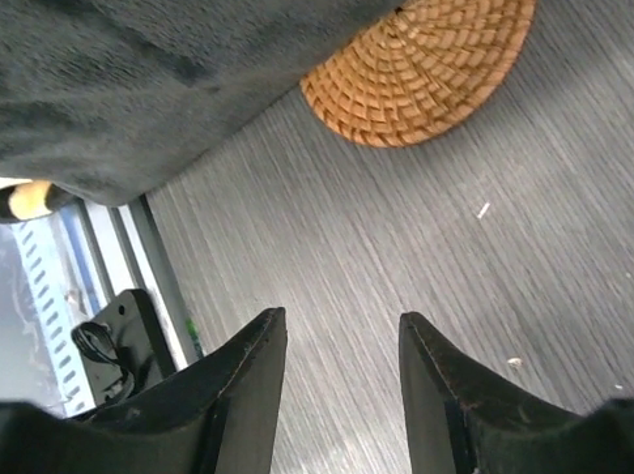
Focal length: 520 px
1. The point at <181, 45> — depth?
6.0 in.
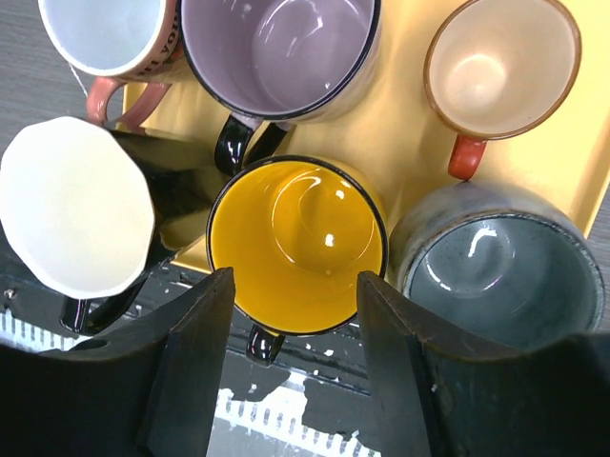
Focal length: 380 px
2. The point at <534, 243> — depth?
8.0 in.
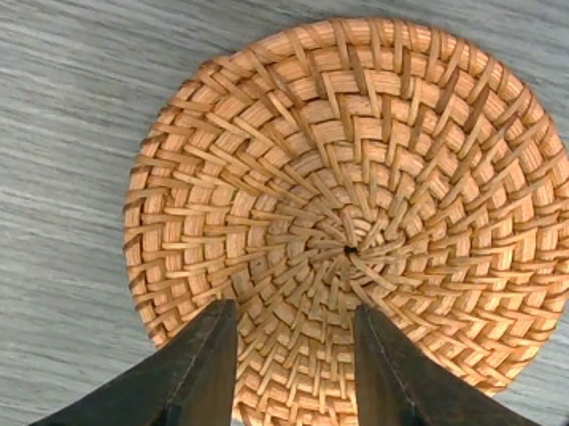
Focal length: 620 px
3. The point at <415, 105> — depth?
5.2 in.
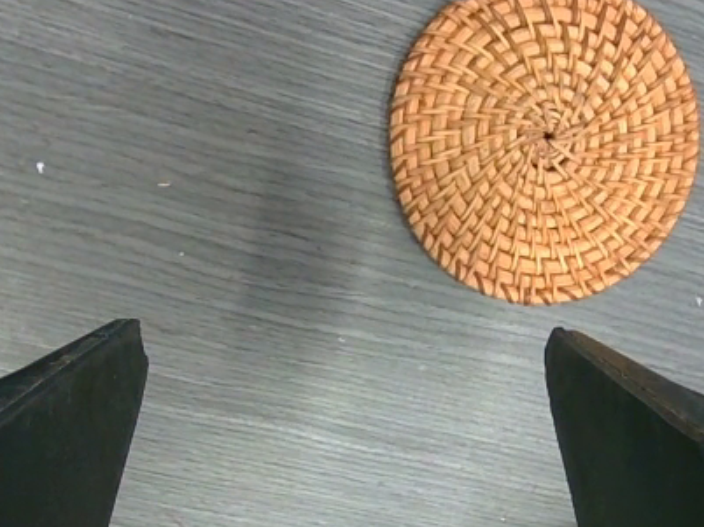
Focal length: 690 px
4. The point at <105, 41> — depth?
8.0 in.
